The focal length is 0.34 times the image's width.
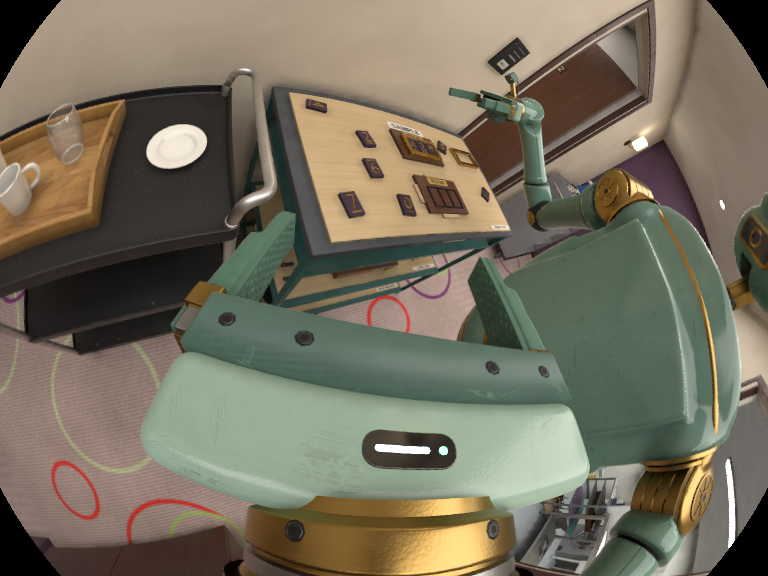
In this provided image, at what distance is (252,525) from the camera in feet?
0.097

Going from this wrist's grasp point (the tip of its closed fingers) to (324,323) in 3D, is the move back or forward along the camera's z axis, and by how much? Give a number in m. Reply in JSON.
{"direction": "back", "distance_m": 0.086}

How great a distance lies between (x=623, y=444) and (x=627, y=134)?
2644mm

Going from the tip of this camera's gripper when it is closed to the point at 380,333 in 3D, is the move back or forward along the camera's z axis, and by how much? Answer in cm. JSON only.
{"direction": "back", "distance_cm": 8.4}

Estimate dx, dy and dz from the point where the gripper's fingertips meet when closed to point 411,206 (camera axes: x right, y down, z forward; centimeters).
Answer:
(6.6, -17.7, 46.9)

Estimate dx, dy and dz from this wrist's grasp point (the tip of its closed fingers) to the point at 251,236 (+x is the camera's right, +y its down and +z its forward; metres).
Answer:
(-0.064, 0.000, -0.042)

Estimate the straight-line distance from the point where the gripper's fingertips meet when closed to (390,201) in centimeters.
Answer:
48.3

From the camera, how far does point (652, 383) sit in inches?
6.48

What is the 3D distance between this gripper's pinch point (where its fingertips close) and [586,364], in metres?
0.296

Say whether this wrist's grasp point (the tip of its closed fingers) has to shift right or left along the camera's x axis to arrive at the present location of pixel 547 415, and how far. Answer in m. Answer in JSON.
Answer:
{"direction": "right", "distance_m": 0.042}

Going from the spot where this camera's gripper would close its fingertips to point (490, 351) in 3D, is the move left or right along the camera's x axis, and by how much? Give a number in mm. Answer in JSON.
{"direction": "right", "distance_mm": 29}

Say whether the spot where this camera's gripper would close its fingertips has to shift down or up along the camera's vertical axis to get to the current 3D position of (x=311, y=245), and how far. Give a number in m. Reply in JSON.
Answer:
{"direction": "up", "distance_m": 0.053}

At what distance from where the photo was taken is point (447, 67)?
64.4cm

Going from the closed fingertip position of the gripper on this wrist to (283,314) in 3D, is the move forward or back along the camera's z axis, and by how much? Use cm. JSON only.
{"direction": "back", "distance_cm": 8.8}

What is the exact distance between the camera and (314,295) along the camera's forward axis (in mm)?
910

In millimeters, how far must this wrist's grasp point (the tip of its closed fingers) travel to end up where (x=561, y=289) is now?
315

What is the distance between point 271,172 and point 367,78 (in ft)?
1.819

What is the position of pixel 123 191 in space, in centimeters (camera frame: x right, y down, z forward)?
(-46.3, -17.2, 27.4)

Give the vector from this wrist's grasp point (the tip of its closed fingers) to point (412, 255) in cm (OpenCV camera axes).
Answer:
(8.3, -7.4, 62.5)

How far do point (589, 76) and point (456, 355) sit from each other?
7.686ft
